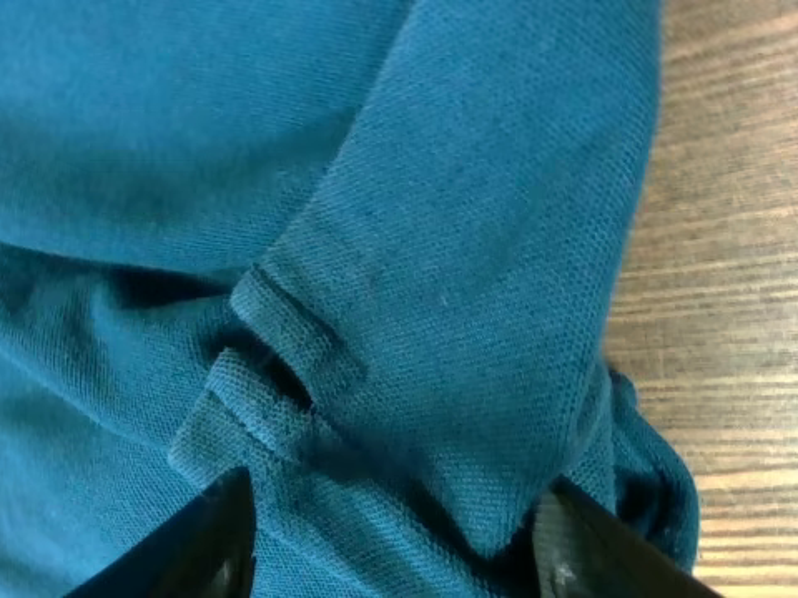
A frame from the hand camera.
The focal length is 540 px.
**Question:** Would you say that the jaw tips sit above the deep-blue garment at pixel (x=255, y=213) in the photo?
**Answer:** No.

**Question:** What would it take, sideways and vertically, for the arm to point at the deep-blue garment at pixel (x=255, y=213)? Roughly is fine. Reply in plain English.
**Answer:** I'd say 3 centimeters to the left and 4 centimeters up.

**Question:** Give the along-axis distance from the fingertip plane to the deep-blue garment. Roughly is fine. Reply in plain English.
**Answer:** 5 centimeters along the approach axis.

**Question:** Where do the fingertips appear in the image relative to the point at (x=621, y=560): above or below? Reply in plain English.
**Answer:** The fingertips appear above the point at (x=621, y=560) in the image.

